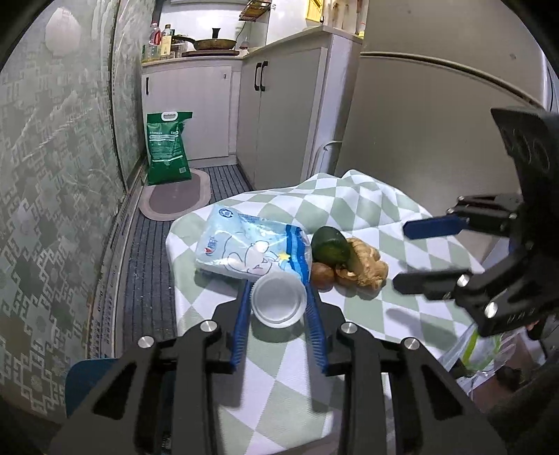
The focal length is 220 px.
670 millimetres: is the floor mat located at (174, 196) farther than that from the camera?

yes

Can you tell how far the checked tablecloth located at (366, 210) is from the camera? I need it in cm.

21.8 centimetres

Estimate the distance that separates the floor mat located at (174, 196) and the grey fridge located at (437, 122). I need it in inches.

43.2 inches

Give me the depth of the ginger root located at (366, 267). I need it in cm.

14.0 centimetres

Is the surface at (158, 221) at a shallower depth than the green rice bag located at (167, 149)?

yes

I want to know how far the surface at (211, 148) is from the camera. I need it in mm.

1245 millimetres

